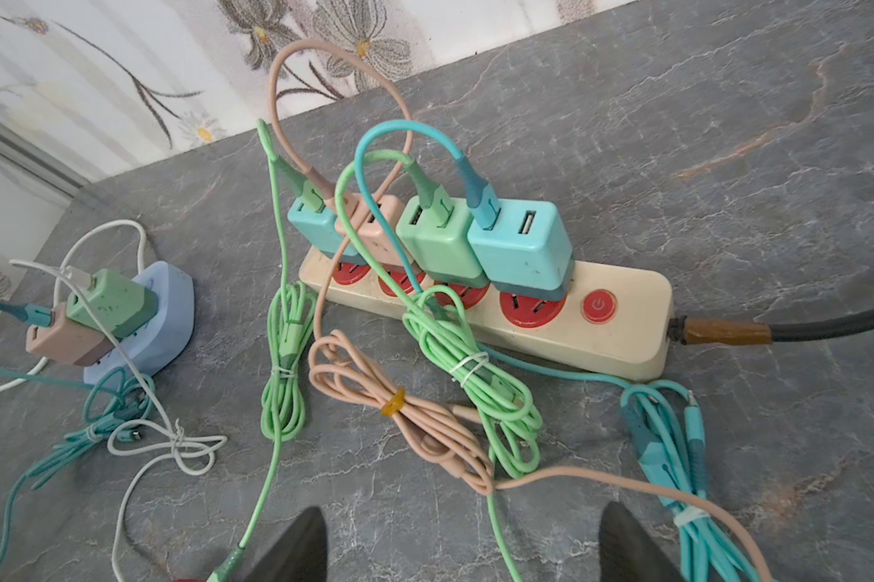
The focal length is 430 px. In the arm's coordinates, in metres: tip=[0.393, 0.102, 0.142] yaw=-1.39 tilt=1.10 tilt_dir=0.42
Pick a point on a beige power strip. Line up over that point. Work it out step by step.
Beige power strip: at (617, 344)
Spot straight below the gripper: (575, 564)
Offset right in the image ≈ 0.037 m
Offset up in the image ≈ 0.081 m
Image right, in the arm's axes = (cos(yaw), sin(yaw)) = (cos(-1.39), sin(-1.39)) = (0.180, -0.984)
Image up, in the arm's axes = (-sin(yaw), cos(yaw)) = (0.984, 0.180)
Move = offset right × image right + offset up × image up = 0.037 × (0.180, -0.984) + 0.081 × (0.984, 0.180) = (0.086, -0.022) m
New position = tip + move = (0.393, 0.102) + (0.086, -0.022) = (0.479, 0.080) m
Distance to move = √(0.086² + (-0.022)²) = 0.089 m
Already lined up (within 0.02 m)? 0.089 ≥ 0.02, so no
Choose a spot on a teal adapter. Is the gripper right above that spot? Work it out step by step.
Teal adapter: at (524, 251)
Spot straight below the gripper: (575, 564)
Offset right in the image ≈ 0.009 m, ignoring height (the point only appears left of the landing spot because of the viewpoint)
Offset up in the image ≈ 0.106 m
Image right, in the arm's axes = (cos(yaw), sin(yaw)) = (cos(-1.39), sin(-1.39)) = (0.180, -0.984)
Image up, in the arm's axes = (-sin(yaw), cos(yaw)) = (0.984, 0.180)
Move = offset right × image right + offset up × image up = 0.009 × (0.180, -0.984) + 0.106 × (0.984, 0.180) = (0.106, 0.010) m
New position = tip + move = (0.393, 0.102) + (0.106, 0.010) = (0.499, 0.112) m
Distance to move = √(0.106² + 0.010²) = 0.106 m
Lined up (within 0.02 m)? 0.106 ≥ 0.02, so no
